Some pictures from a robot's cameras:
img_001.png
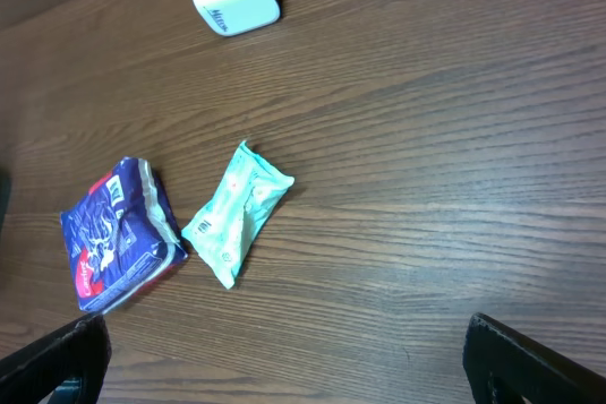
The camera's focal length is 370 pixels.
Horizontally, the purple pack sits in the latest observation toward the left.
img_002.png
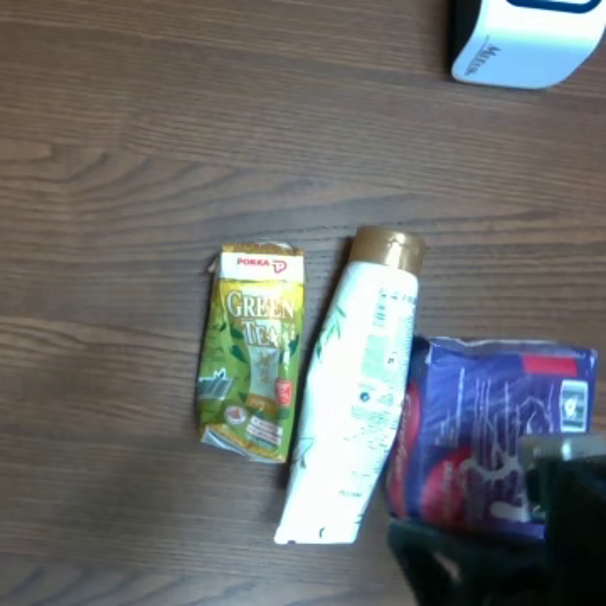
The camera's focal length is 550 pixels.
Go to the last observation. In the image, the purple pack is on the right.
